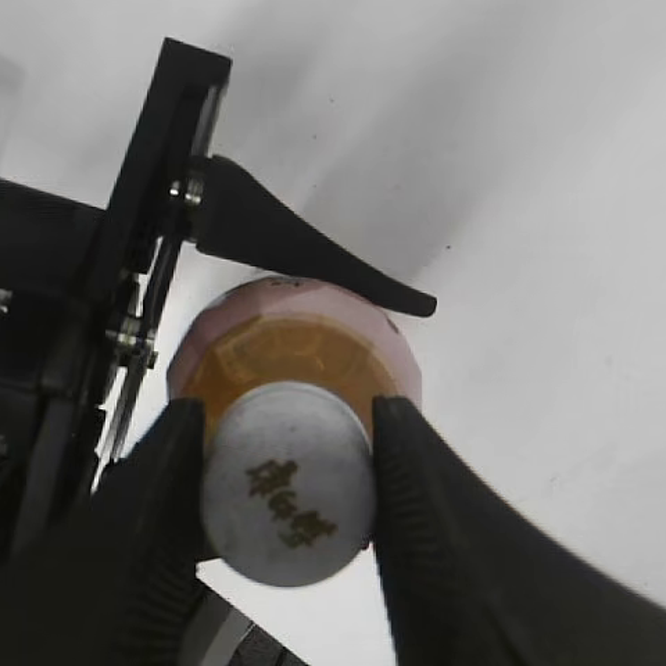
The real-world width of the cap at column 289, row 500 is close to 27 millimeters.
